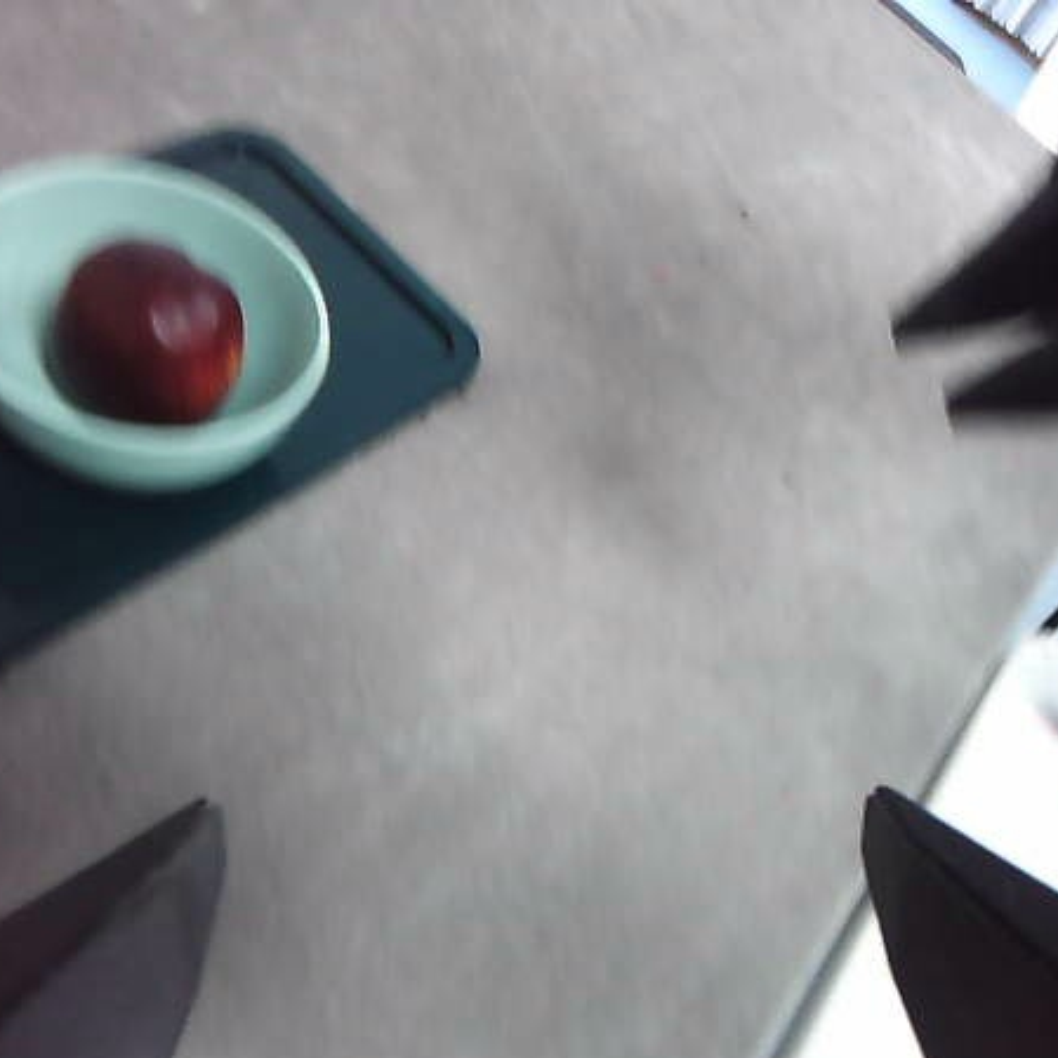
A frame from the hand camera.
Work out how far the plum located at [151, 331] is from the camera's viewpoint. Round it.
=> About 35 cm
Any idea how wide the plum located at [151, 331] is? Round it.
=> About 6 cm
